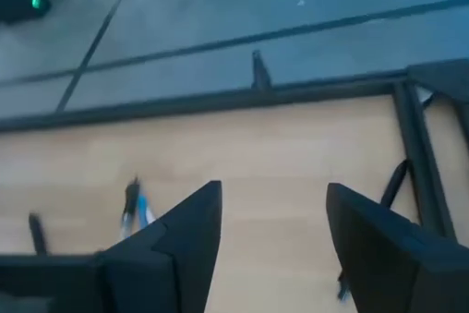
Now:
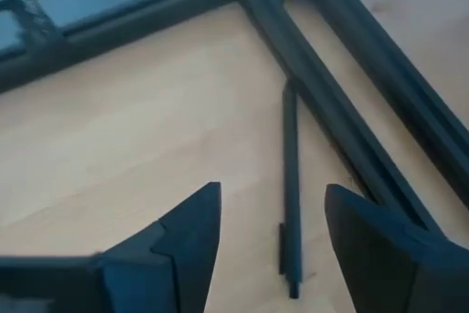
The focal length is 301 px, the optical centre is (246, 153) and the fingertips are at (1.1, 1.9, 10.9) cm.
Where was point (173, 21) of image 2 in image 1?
[340, 97]
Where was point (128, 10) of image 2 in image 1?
[315, 84]
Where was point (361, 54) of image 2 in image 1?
out of view
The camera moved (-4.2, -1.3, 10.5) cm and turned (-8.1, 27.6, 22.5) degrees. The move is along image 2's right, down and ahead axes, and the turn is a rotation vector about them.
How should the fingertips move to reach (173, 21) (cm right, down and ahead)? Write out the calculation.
Same point in image 1: (340, 97)
Lens distortion: small
Corrected for the turn = (340, 97) rotated by (8.1, -27.6, -22.5) degrees = (158, 49)
Disparity in y = 49 − 21 = 28 px
Pixels from centre = 49 − 153 = -104 px
Depth = (focal length × move down − pixels from centre × move ahead) ÷ disparity = (301 × (-1.3) − (-104) × 10.5) ÷ 28 = (-391.3 − (-1092)) ÷ 28 = 700.7 ÷ 28 = 25.0 cm
Right of the camera = (x − centre x) × depth ÷ focal length = (173 − 246) × 25.0 ÷ 301 = -6.1 cm
Down from the camera = (y − centre y) × depth ÷ focal length = (21 − 153) × 25.0 ÷ 301 = -11.0 cm
Offset = (right, down, depth) − fingertips = (-6.1, -11.0, 25.0) − (1.1, 1.9, 10.9) = (-7.2, -12.9, 14.1) cm
Between the fingers? no
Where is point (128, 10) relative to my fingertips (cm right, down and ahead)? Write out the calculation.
Same point in image 1: (315, 84)
Lens distortion: small
Corrected for the turn = (315, 84) rotated by (8.1, -27.6, -22.5) degrees = (127, 42)
Disparity in y = 42 − 10 = 32 px
Pixels from centre = 42 − 153 = -111 px
Depth = (focal length × move down − pixels from centre × move ahead) ÷ disparity = (301 × (-1.3) − (-111) × 10.5) ÷ 32 = (-391.3 − (-1165.5)) ÷ 32 = 774.2 ÷ 32 = 24.2 cm
Right of the camera = (x − centre x) × depth ÷ focal length = (128 − 246) × 24.2 ÷ 301 = -9.5 cm
Down from the camera = (y − centre y) × depth ÷ focal length = (10 − 153) × 24.2 ÷ 301 = -11.5 cm
Offset = (right, down, depth) − fingertips = (-9.5, -11.5, 24.2) − (1.1, 1.9, 10.9) = (-10.6, -13.4, 13.3) cm
Between the fingers? no
